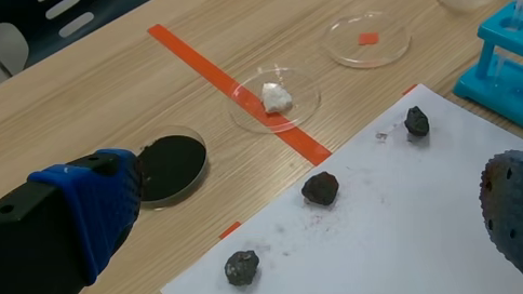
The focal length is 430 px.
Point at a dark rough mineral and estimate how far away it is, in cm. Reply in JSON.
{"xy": [242, 265], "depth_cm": 30.2}
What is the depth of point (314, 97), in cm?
41.9
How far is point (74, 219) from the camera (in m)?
0.086
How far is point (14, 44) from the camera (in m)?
1.057
